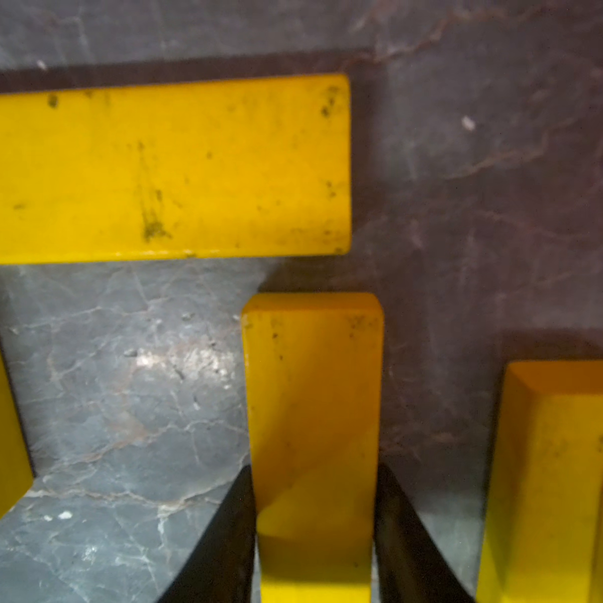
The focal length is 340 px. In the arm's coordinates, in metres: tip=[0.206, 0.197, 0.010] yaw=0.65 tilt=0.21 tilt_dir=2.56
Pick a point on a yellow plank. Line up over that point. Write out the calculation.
Yellow plank: pixel (311, 376)
Where the gripper would land: (313, 488)
Offset right in the image ≈ 0.000 m
Offset up in the image ≈ 0.039 m
Image right, in the arm's axes = (cos(yaw), sin(yaw)) = (cos(0.65), sin(0.65)) = (0.796, 0.605)
Image up, in the arm's axes = (-sin(yaw), cos(yaw)) = (-0.605, 0.796)
Move = offset right × image right + offset up × image up = 0.000 × (0.796, 0.605) + 0.039 × (-0.605, 0.796) = (-0.024, 0.031) m
Target = tip + move = (0.206, 0.197) + (-0.024, 0.031) = (0.182, 0.228) m
Length of the move = √((-0.024)² + 0.031²) = 0.039 m
Lined up already (within 0.02 m)? 0.039 ≥ 0.02, so no
